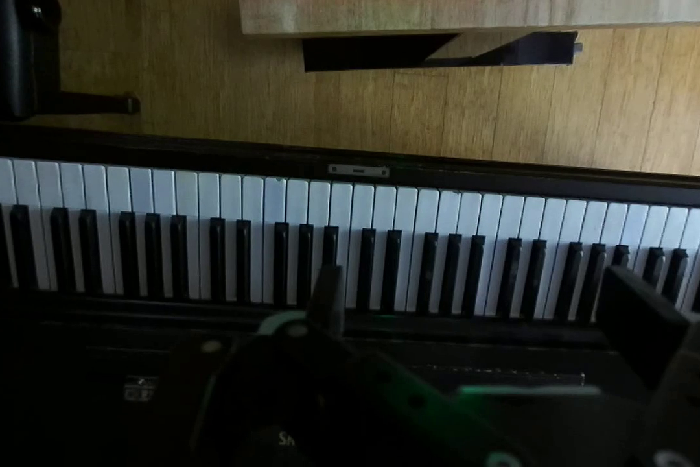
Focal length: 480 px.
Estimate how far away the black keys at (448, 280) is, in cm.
57.5
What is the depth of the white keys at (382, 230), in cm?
56.6
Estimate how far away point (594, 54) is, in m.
1.233
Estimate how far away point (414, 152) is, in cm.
129.1
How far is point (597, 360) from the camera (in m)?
0.535
